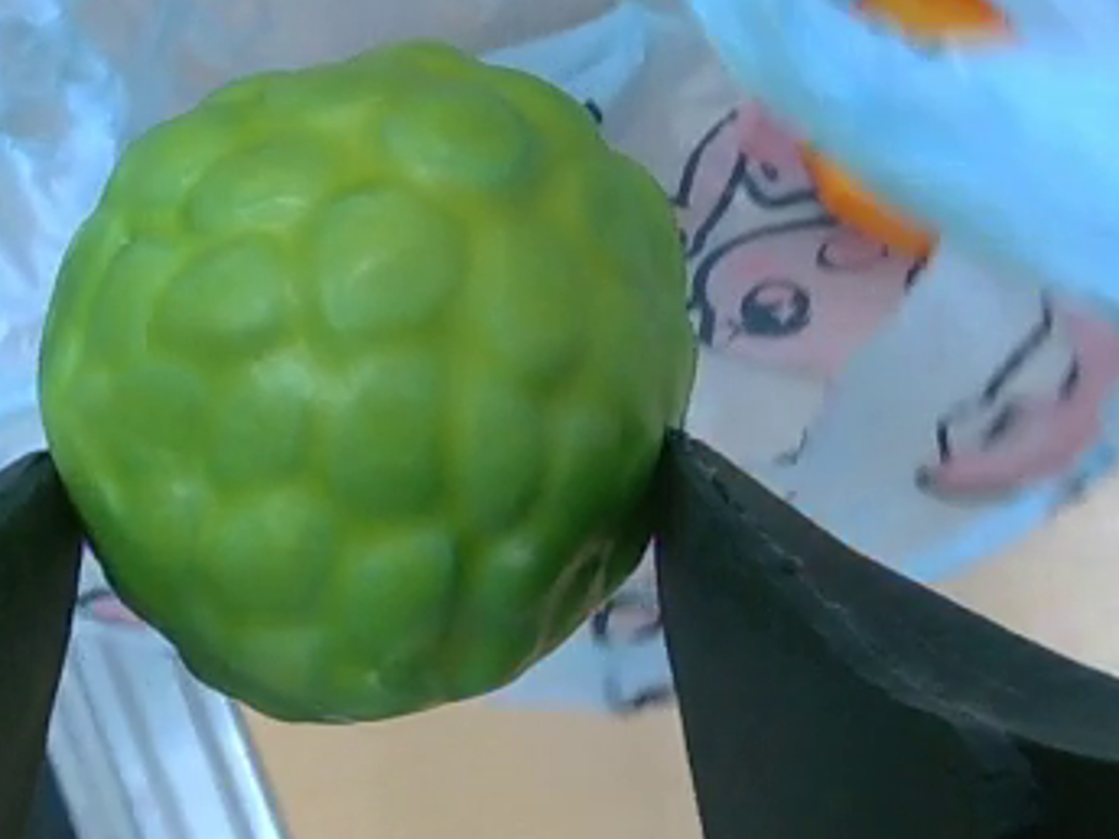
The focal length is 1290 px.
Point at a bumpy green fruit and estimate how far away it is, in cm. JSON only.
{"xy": [369, 375], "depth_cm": 11.8}
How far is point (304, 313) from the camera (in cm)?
12.0
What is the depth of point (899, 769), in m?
0.07
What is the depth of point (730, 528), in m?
0.12
